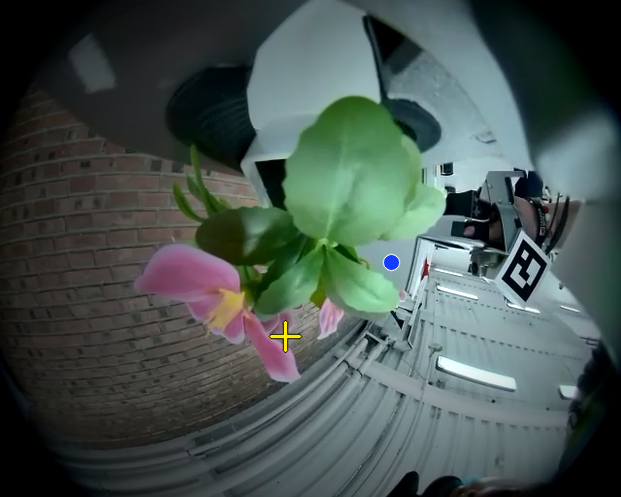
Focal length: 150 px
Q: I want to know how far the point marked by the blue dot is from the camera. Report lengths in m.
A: The camera is 0.84 m from the point marked by the blue dot.
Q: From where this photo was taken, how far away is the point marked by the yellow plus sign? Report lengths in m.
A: Estimated at 0.92 m.
